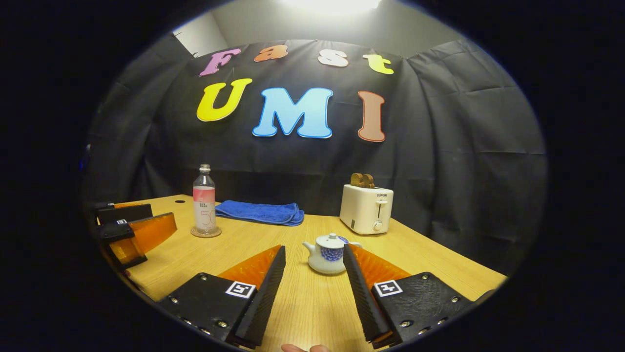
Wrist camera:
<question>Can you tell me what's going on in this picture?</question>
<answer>A gripper with orange and black fingers faces a wooden table holding a bottle, a blue cloth, a small teapot and a toaster, with colourful letters on a black curtain behind.</answer>
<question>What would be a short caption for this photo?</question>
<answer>Gripper at a tabletop breakfast scene</answer>
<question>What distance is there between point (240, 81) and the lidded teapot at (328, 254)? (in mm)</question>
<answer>918 mm.</answer>
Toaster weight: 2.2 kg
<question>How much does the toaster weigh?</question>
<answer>The toaster weighs 2.2 kg.</answer>
